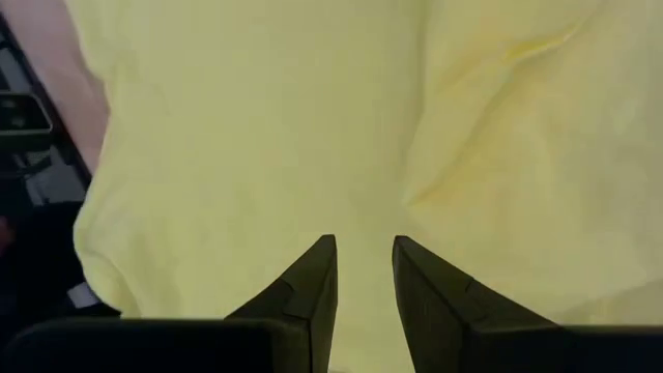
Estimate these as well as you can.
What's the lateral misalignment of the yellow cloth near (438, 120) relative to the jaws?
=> 40 mm right.
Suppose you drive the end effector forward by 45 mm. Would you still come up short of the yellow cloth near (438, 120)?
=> Yes.
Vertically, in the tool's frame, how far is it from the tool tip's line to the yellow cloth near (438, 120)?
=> 29 mm up.
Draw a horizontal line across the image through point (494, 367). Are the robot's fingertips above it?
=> Yes.
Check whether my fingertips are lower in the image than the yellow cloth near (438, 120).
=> Yes.
